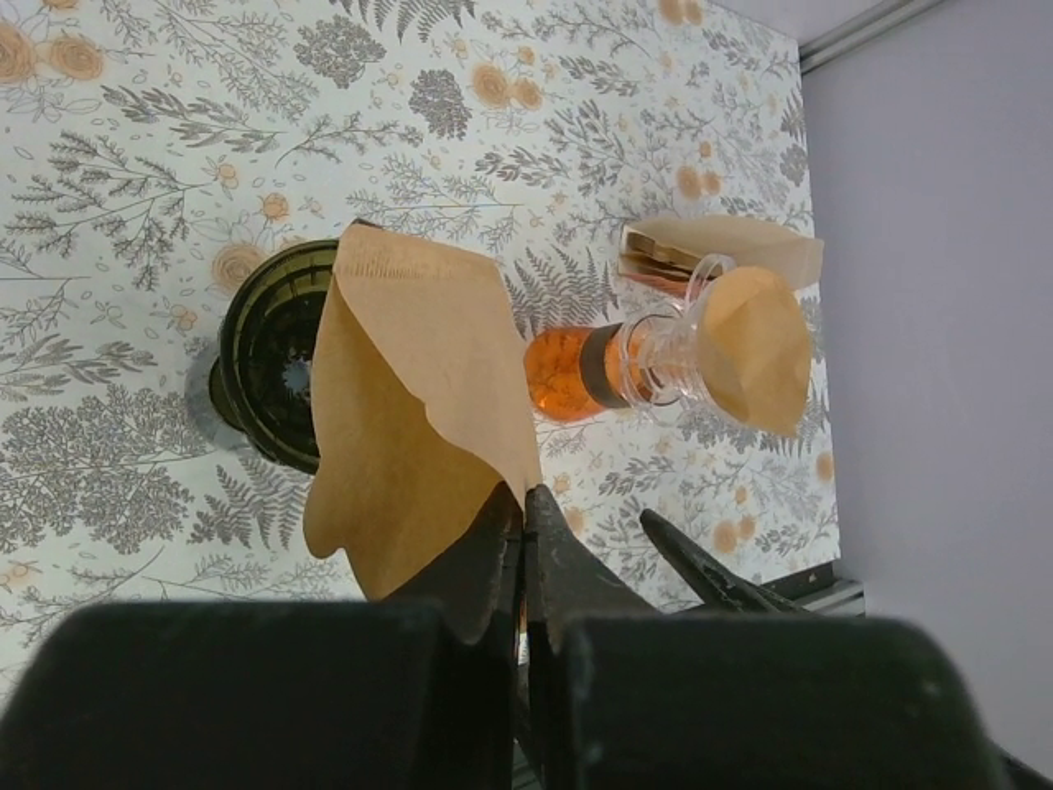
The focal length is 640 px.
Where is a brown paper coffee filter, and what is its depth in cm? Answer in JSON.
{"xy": [754, 344], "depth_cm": 41.8}
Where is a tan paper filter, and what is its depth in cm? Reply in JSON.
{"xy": [418, 379], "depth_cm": 13.2}
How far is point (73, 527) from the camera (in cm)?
39.1
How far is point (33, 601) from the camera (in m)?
0.378
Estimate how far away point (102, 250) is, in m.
0.408
